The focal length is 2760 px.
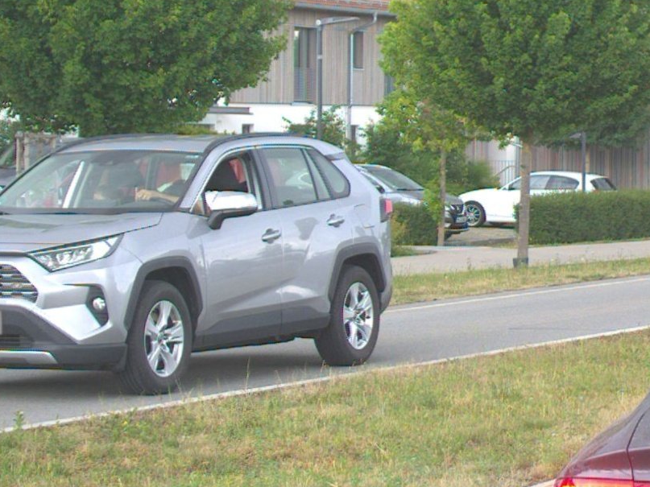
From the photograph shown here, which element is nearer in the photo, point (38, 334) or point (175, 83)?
point (38, 334)

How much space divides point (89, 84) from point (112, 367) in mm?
13862

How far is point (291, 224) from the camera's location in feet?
60.6

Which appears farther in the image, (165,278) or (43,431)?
(165,278)

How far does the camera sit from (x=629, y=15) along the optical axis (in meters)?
40.8

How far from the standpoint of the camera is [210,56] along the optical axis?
30.5 m

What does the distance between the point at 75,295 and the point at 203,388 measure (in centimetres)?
126

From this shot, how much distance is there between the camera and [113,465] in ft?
42.2

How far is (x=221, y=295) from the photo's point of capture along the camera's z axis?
17686 millimetres

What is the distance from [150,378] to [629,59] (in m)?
24.8

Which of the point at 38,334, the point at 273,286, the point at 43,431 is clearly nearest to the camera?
the point at 43,431

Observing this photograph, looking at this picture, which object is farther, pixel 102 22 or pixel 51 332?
pixel 102 22

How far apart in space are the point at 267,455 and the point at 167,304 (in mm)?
4169

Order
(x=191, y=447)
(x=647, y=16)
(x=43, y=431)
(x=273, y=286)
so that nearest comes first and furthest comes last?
(x=191, y=447) → (x=43, y=431) → (x=273, y=286) → (x=647, y=16)

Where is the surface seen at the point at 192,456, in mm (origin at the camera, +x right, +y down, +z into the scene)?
(-613, 983, 12924)

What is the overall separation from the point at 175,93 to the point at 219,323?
13259 millimetres

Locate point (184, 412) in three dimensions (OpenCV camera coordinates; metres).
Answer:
(-0.75, 0.89, 14.76)

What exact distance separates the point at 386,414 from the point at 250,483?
2.84 metres

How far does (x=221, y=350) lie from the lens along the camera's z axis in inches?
699

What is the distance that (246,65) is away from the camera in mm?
30921

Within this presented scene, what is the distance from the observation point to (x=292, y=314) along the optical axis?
1840 cm

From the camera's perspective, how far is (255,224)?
18.0 m

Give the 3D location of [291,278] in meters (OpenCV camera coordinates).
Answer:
(-0.22, 0.23, 18.46)
